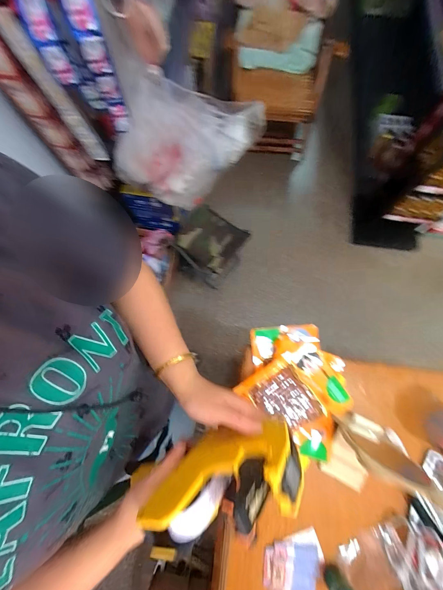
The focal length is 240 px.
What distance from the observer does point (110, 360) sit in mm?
248

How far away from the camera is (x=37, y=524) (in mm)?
190

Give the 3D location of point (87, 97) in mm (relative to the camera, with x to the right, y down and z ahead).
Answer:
(-311, -457, 561)

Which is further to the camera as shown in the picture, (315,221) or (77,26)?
(315,221)

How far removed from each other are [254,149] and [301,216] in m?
0.502

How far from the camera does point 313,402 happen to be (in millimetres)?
519

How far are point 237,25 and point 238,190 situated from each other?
2.509 ft

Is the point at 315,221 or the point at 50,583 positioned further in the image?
the point at 315,221

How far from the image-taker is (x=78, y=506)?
0.730 ft

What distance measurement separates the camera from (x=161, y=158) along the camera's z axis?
2.362 feet

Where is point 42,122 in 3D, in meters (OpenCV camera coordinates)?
(-0.469, -0.453, 0.638)

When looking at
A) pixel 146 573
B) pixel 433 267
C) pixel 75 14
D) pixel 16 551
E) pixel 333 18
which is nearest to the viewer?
pixel 16 551

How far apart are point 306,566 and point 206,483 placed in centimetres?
43.6

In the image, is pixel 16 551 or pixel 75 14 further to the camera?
pixel 75 14

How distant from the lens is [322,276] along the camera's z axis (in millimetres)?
1361

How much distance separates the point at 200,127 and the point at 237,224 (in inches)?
31.31

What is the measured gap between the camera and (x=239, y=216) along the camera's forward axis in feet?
4.638

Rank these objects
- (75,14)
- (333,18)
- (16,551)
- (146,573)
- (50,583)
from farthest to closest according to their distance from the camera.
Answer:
(333,18)
(146,573)
(75,14)
(50,583)
(16,551)

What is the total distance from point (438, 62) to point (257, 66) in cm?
81.8

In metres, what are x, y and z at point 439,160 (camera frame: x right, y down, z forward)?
(0.885, -0.547, 0.987)

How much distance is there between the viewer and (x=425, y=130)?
3.419 ft

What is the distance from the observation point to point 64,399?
0.678 feet

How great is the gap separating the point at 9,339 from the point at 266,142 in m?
1.631
